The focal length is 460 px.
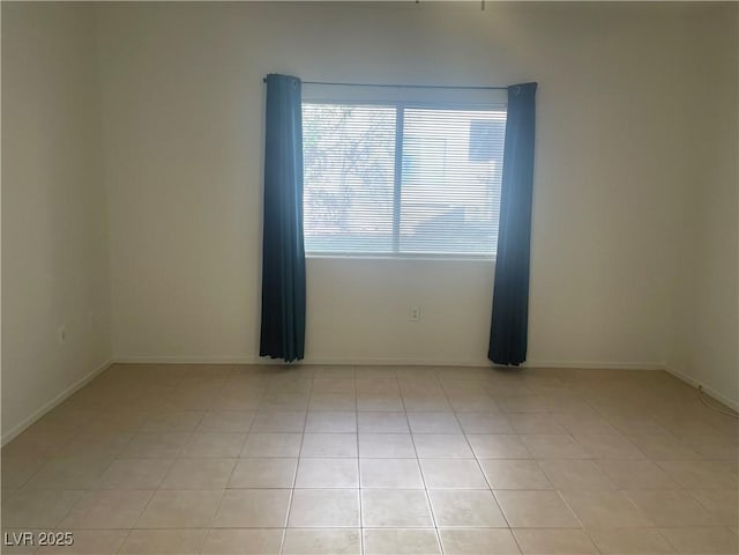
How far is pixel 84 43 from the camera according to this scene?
3205 mm

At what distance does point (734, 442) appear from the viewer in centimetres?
265

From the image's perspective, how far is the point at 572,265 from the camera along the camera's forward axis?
3.75 meters

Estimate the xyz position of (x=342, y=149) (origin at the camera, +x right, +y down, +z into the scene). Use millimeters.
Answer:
(-215, -1012, 3611)

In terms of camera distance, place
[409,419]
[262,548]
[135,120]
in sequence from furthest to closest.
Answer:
[135,120], [409,419], [262,548]

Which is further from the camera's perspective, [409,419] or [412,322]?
[412,322]

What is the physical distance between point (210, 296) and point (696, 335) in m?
3.84

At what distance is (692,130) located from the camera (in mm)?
3590

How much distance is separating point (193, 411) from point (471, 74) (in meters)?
3.16

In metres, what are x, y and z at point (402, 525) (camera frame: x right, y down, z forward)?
(0.14, 1.03, 1.89)

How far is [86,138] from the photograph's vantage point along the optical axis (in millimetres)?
3248

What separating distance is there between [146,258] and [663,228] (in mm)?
4182

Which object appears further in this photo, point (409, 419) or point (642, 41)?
point (642, 41)

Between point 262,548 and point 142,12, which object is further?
point 142,12

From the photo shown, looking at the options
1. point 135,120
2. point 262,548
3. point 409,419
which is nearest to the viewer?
point 262,548

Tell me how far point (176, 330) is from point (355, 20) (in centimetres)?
281

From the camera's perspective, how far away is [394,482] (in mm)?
2186

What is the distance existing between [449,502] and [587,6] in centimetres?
349

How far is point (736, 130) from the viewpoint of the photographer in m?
3.18

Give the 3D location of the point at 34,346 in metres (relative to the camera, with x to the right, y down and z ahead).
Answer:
(-2.00, 0.41, 2.71)

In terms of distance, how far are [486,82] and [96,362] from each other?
3.70 metres

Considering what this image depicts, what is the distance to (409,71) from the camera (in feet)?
11.6

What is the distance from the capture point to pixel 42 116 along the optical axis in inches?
108
